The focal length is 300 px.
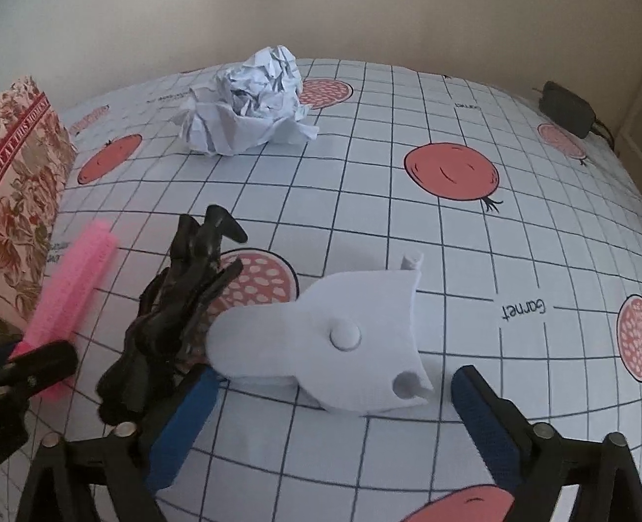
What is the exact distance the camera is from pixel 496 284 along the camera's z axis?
135 millimetres

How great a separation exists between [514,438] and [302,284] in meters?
0.11

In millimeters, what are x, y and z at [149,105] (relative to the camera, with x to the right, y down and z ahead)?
(-196, -180, 271)

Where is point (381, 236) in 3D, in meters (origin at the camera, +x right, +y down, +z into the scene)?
(0.031, -0.013, 0.153)

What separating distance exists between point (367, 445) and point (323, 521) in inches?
1.43

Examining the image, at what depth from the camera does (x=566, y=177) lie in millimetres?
188

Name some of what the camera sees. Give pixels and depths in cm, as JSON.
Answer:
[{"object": "tabletop", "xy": [474, 253], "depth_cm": 14.6}]

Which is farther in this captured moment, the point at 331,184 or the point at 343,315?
the point at 331,184

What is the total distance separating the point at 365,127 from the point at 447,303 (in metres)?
0.15

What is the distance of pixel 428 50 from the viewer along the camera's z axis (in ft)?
1.01

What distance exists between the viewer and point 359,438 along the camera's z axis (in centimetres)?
10.0

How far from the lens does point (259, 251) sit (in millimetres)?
150

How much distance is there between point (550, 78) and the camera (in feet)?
0.89

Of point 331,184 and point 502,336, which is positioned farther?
point 331,184

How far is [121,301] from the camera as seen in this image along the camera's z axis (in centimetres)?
13.6

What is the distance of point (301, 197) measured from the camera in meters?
0.17

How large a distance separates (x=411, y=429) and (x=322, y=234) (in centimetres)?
10.2

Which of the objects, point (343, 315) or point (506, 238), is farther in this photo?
point (506, 238)
